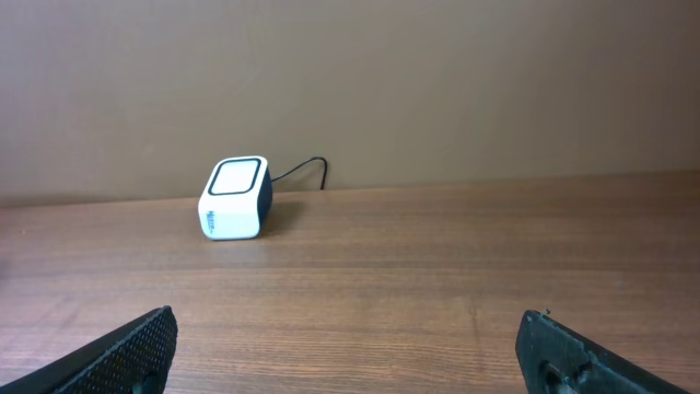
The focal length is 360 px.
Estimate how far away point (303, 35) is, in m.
0.536
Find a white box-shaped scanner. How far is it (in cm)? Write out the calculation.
Location: (236, 196)
Edges: (200, 198), (271, 198)
Span in pixels = 271 - 200 = 71 px
Actual span ≈ 10.4 cm
Distance from the camera = focal length * actual span / span in pixels = 360 * 10.4 / 71 = 52.7 cm
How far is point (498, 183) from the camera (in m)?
0.583
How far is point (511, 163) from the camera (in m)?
0.587
